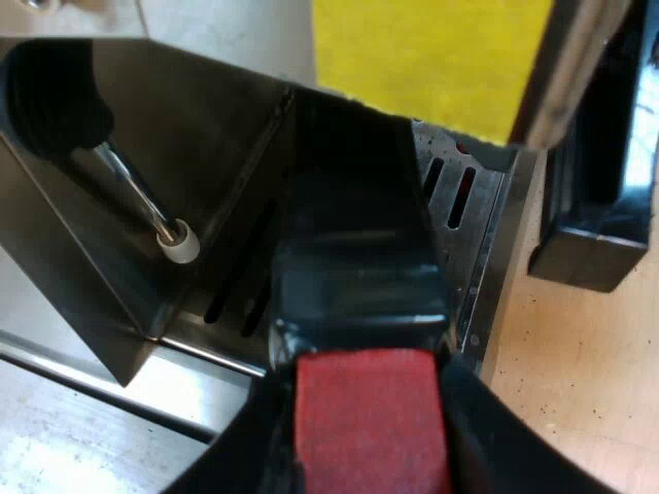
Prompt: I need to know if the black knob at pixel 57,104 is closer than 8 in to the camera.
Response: Yes.

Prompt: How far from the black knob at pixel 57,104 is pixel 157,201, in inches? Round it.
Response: 3 in.

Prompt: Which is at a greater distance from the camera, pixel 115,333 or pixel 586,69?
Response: Pixel 115,333.

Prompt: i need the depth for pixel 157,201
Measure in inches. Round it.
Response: 8 in.

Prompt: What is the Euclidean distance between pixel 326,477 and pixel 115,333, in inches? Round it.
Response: 7 in.

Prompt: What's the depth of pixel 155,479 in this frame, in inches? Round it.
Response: 9 in.

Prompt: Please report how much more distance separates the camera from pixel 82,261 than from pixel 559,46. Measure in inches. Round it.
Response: 5 in.

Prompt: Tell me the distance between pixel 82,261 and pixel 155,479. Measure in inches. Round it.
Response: 3 in.

